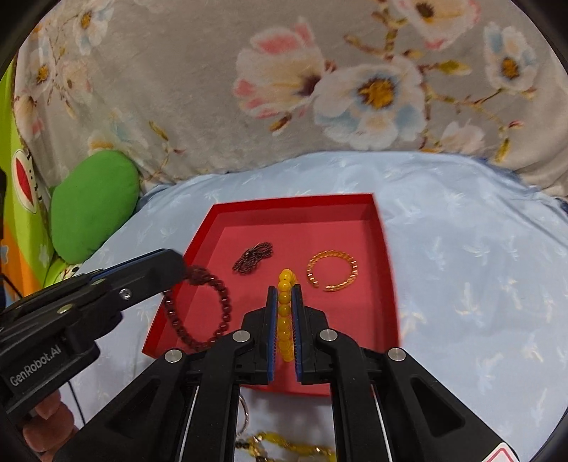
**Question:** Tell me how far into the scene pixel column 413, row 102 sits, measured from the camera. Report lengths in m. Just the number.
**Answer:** 0.293

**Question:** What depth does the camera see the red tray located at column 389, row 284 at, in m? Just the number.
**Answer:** 0.187

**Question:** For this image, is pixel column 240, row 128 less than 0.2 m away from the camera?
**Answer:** no

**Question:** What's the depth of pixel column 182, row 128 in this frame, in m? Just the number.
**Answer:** 0.403

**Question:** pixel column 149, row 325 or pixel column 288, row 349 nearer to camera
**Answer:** pixel column 288, row 349

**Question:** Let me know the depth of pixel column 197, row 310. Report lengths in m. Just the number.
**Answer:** 0.252

